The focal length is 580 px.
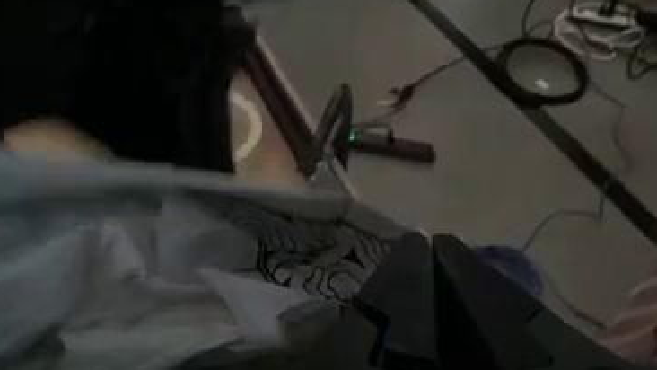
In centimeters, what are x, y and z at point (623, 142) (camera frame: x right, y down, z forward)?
(84.9, -12.0, 160.7)

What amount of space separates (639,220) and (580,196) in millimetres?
153

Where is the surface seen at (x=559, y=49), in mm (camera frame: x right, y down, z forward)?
(771, -451, 1871)

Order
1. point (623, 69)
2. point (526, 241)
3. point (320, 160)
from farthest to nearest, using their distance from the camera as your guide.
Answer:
point (623, 69) > point (526, 241) > point (320, 160)

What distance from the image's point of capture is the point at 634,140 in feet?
5.300

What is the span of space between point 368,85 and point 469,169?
427 mm

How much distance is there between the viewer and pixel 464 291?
8.0cm

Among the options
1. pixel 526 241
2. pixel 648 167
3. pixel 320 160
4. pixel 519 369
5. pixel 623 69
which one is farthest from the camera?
pixel 623 69

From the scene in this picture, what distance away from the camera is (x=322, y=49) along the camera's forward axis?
1.859 metres

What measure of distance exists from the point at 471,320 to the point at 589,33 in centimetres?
216.3

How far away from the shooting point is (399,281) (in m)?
0.084

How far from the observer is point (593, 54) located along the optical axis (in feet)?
6.213

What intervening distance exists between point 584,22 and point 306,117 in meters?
1.832

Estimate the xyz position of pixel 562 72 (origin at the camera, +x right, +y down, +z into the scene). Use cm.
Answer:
(75.3, -35.9, 180.2)

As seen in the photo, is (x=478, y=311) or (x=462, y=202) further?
(x=462, y=202)

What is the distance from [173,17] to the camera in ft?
0.574

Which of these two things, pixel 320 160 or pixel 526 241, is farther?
pixel 526 241

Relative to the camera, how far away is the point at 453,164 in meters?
1.526

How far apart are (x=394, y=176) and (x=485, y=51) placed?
66.9 centimetres

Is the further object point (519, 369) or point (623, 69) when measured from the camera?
point (623, 69)

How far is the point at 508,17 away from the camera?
2034mm

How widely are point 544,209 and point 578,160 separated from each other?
226 mm

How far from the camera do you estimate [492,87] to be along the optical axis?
5.756 ft
